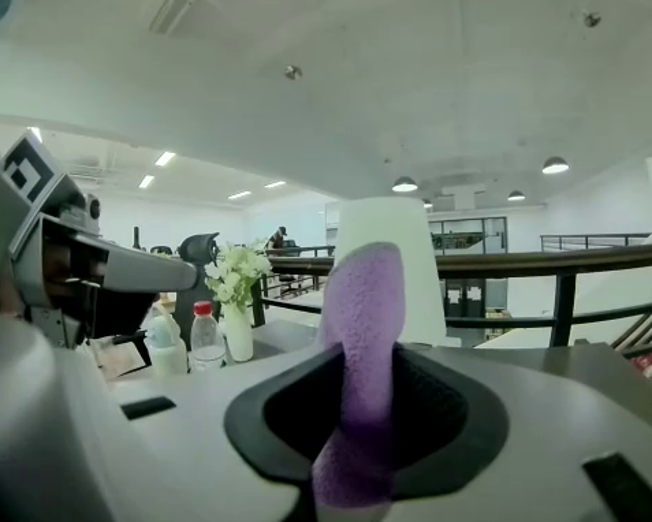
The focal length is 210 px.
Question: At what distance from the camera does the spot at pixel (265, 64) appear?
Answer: Its depth is about 6.7 ft.

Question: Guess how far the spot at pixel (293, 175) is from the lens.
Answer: I'd say 11.0 ft.

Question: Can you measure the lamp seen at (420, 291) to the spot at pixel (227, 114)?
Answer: It's about 10.0 ft.

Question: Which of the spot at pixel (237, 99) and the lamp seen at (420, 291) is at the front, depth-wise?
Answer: The lamp seen at (420, 291), it seems.

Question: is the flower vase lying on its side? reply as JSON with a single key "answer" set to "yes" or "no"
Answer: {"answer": "no"}

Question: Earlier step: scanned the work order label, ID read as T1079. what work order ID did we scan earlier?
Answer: T1079

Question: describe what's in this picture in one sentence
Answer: A wrist or gripper camera view of a fuzzy purple item held by dark gripper jaws over a grey table, with a white tapered object behind it, a bottle and a vase of pale flowers to the left, and a bright indoor space with black railings beyond.

